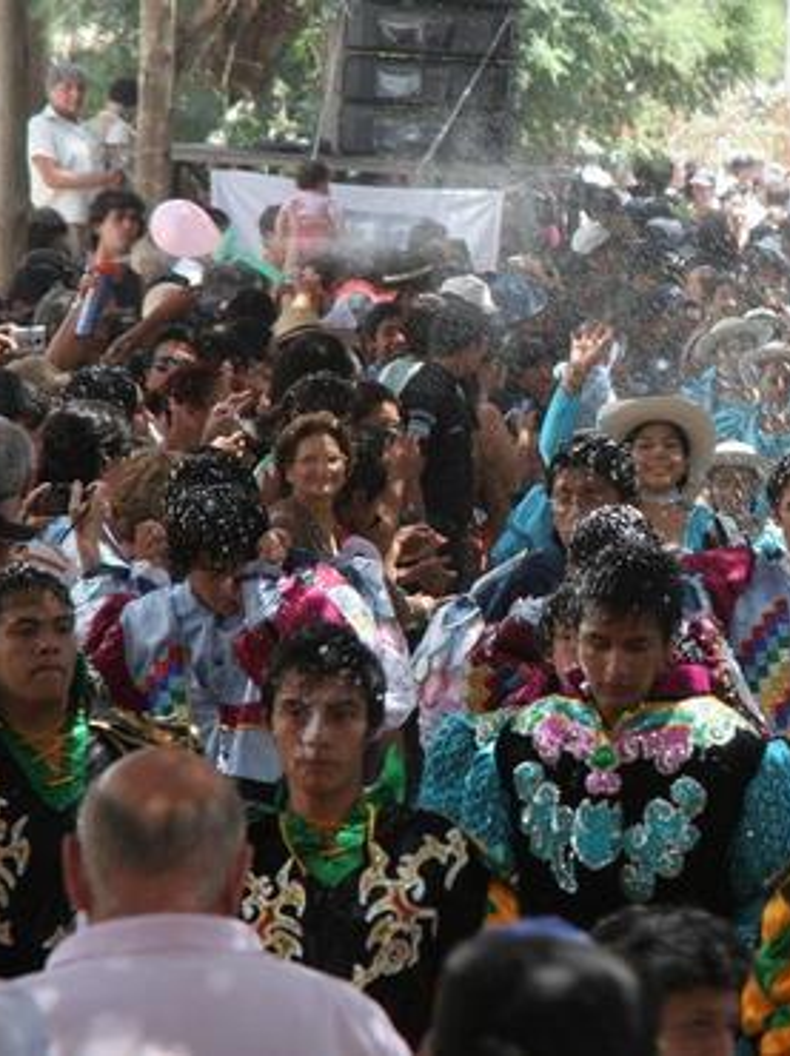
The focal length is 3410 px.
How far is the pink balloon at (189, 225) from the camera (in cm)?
1654.7
